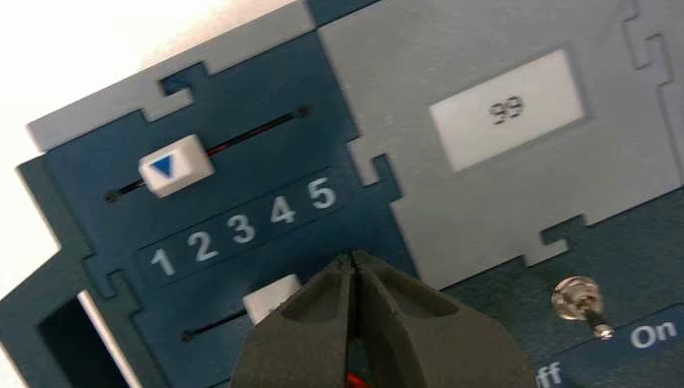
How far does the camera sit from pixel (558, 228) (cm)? I'd estimate 15.2cm.
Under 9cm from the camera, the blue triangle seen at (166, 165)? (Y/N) N.
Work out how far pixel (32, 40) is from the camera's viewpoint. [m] It's roughly 0.131m from the lens.
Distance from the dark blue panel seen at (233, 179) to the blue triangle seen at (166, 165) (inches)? Close to 0.9in.
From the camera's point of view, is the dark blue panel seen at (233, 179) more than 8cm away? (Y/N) Y.
